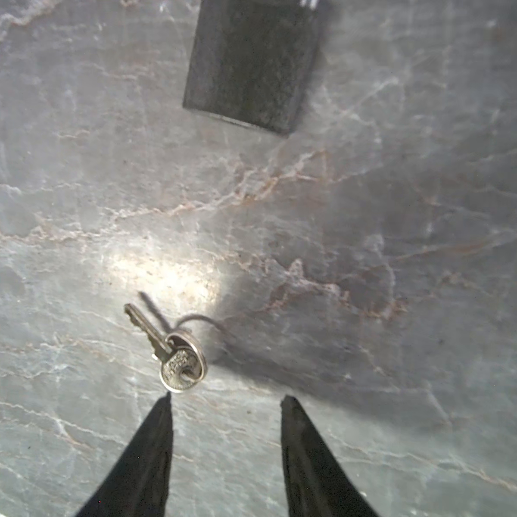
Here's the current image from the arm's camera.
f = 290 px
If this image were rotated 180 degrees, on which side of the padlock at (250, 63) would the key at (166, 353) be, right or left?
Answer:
Right
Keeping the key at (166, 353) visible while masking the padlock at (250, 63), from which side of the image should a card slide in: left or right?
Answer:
Right
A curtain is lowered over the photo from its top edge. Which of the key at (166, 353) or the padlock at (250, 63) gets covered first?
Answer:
The padlock
